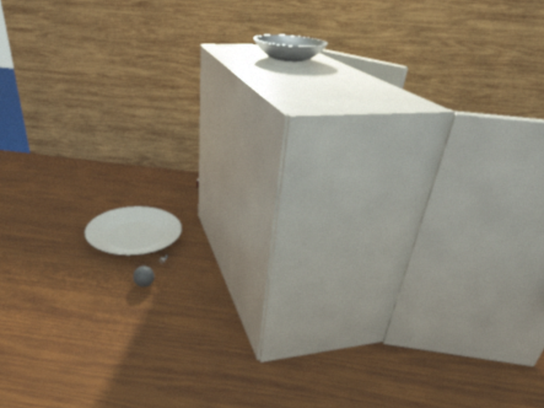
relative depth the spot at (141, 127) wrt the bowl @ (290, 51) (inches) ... 29.2
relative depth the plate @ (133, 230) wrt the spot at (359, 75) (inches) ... 9.5
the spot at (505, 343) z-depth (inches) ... 28.7
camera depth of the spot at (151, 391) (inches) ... 24.2
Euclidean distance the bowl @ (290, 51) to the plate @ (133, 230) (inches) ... 20.3
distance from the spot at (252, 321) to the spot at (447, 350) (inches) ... 12.9
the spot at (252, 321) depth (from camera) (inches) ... 27.6
